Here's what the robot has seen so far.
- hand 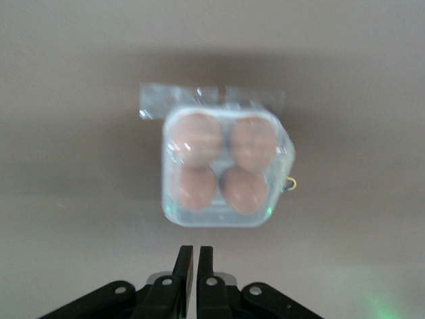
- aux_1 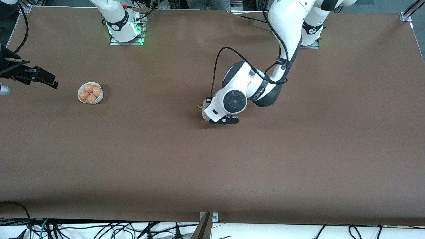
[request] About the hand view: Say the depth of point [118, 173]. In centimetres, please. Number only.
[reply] 26.4
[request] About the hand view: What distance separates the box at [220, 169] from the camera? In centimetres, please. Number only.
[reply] 24.0
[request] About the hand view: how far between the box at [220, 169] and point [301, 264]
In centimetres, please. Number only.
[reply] 23.3
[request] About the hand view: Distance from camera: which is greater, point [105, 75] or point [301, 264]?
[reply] point [301, 264]
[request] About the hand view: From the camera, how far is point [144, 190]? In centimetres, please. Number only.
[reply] 27.8
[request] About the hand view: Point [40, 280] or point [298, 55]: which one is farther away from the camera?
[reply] point [40, 280]
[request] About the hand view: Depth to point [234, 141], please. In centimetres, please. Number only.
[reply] 22.6
